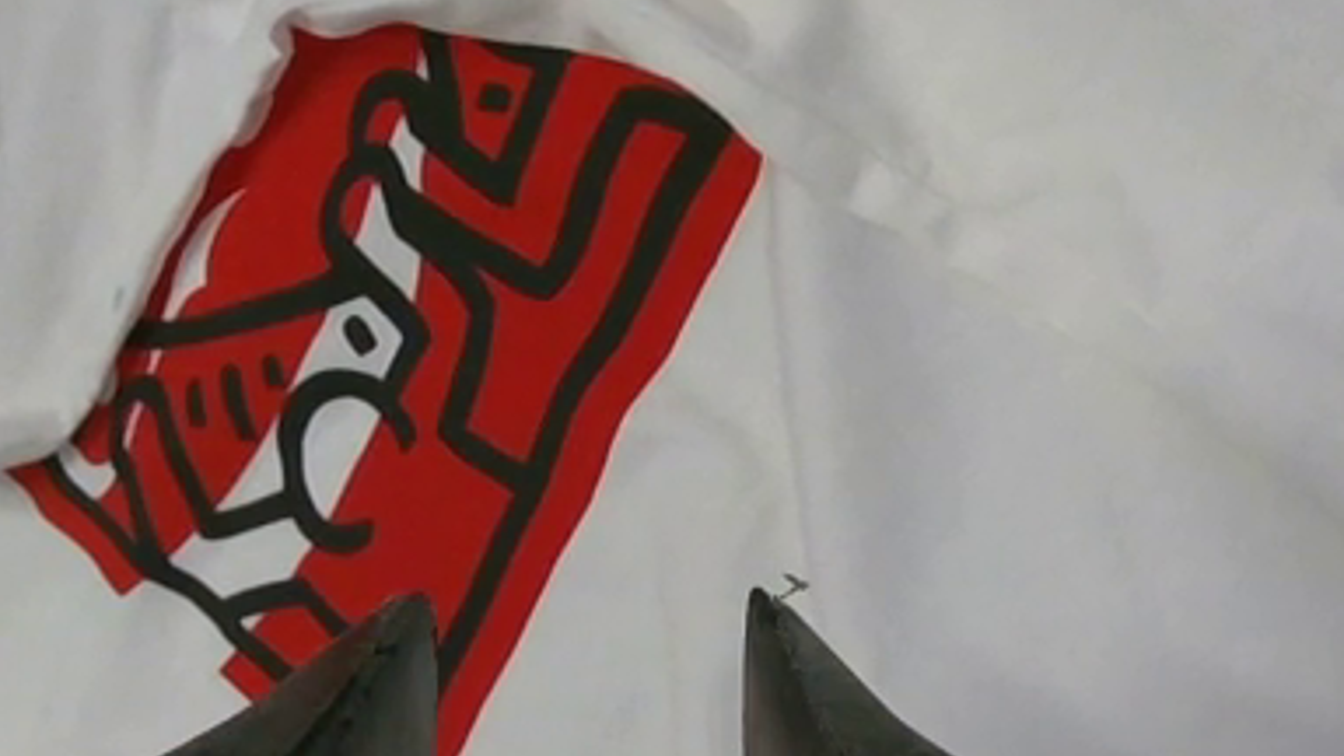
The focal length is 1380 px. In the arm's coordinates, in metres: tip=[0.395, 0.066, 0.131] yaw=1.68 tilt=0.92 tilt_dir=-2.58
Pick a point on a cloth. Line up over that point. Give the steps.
Cloth: at (260, 134)
Where the gripper would land: (932, 521)
Gap right in the picture ~ -0.163 m
Gap up in the picture ~ 0.081 m
Picture right, in the arm's axes = (cos(yaw), sin(yaw)) = (cos(1.68), sin(1.68)) = (-0.109, 0.994)
Picture up, in the arm's axes = (-sin(yaw), cos(yaw)) = (-0.994, -0.109)
Move = gap right * picture right + gap up * picture up = -0.163 * (-0.109, 0.994) + 0.081 * (-0.994, -0.109) = (-0.063, -0.171) m
New position = tip + move = (0.395, 0.066) + (-0.063, -0.171) = (0.332, -0.105) m
Distance to move = sqrt((-0.063)**2 + (-0.171)**2) = 0.182 m
Lined up before the move (within 0.02 m)? 0.182 >= 0.02, so no
